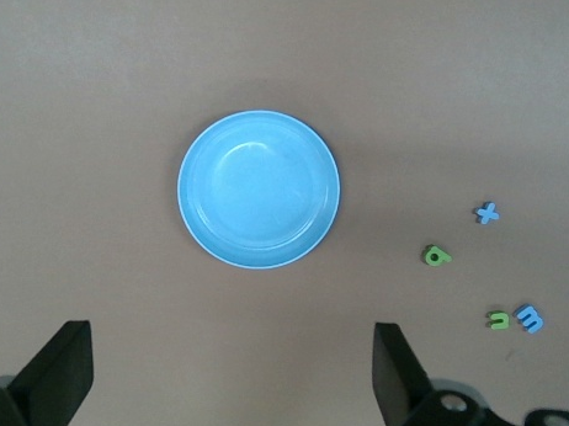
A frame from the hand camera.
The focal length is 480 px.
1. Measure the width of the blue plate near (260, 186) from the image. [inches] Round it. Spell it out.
Eight inches.
